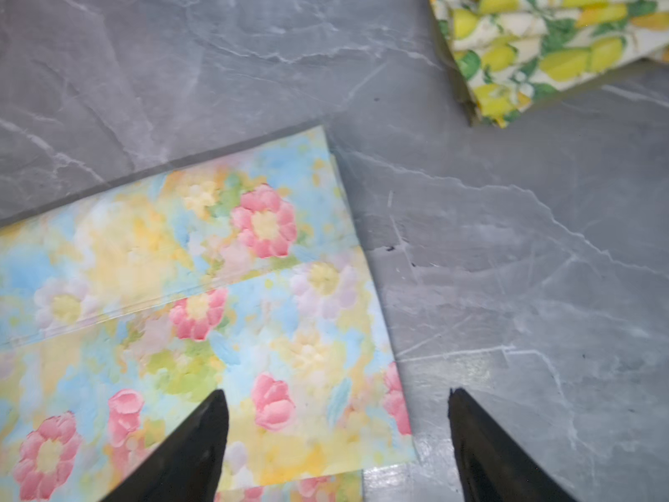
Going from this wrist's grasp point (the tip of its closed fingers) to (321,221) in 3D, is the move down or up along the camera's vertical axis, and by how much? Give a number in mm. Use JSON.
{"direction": "up", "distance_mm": 69}

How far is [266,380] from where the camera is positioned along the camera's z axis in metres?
0.206

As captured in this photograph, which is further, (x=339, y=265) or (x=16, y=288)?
(x=16, y=288)

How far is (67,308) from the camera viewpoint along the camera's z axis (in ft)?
0.759

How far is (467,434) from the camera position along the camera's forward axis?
8.2 cm

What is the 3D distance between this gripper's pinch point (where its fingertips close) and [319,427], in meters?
0.126

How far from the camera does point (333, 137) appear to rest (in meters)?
0.221

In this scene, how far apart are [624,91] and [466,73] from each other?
0.422 feet

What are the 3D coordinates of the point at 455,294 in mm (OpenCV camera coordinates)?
(86, 29, 200)

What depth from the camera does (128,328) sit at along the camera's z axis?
0.224 meters

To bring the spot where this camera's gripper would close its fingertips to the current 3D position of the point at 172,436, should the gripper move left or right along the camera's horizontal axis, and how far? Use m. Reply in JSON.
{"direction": "left", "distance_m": 0.044}

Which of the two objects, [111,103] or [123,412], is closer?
[123,412]

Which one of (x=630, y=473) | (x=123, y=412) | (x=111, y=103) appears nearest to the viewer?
(x=630, y=473)

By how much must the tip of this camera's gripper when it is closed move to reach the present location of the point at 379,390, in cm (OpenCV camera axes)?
(3.0, 4.3, 10.3)

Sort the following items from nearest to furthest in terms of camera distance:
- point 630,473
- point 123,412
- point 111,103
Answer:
point 630,473 < point 123,412 < point 111,103

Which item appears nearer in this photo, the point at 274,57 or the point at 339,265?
the point at 339,265

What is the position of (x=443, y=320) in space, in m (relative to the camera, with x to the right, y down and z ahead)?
(0.078, 0.046, 0.200)

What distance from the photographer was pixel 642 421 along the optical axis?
0.180m

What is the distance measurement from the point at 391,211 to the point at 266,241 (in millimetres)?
95

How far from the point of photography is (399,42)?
223mm

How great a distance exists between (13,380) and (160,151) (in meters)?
0.208

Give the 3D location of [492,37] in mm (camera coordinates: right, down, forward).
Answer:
(97, -122, 168)

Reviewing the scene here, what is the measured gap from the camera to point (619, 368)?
18.4 cm

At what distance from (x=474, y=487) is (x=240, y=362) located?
16.8cm

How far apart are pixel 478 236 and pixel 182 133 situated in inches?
9.81

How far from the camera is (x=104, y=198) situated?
21.5 cm

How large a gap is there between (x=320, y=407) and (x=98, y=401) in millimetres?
173
